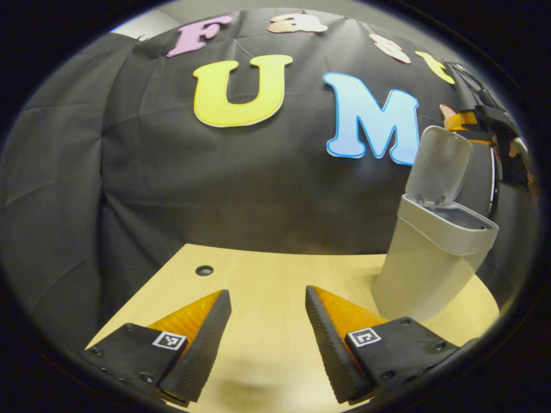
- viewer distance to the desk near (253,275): 501 millimeters
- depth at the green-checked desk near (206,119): can't see any green-checked desk
